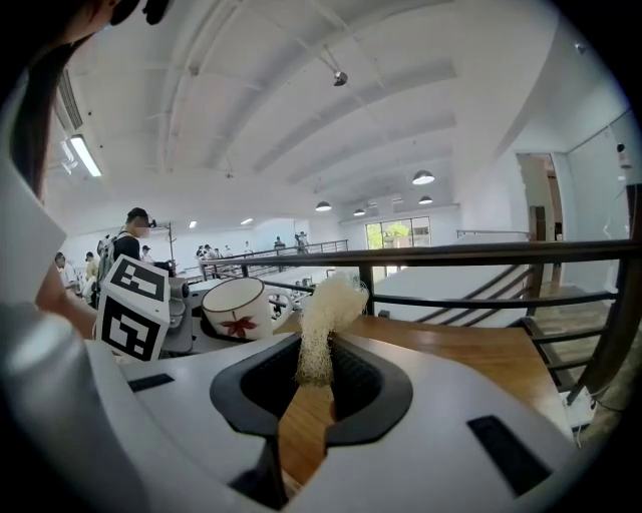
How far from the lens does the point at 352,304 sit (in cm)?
10.4

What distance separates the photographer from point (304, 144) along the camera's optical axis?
3.06m

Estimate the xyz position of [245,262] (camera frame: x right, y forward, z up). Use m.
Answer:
(-0.732, 1.444, -0.037)

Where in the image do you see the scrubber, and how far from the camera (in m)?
[328,301], 0.104 m

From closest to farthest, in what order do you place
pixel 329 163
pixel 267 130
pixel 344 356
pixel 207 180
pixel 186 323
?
pixel 344 356 < pixel 186 323 < pixel 267 130 < pixel 207 180 < pixel 329 163

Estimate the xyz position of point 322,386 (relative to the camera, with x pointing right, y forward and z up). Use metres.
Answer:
(0.003, 0.081, -0.082)

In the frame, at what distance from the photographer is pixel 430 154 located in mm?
3087

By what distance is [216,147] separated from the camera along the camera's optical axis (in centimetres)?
243.3

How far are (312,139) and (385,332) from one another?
3.86 m

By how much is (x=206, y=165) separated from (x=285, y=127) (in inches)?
82.46

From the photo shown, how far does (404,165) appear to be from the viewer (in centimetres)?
371.7

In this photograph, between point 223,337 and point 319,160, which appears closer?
point 223,337

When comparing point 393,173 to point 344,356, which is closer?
point 344,356

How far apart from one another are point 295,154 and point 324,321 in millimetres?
4258

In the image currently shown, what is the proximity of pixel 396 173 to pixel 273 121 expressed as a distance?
3.82 m

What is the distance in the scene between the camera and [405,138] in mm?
2754

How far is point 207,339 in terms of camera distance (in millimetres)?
127

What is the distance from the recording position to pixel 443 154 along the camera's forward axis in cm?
296.1
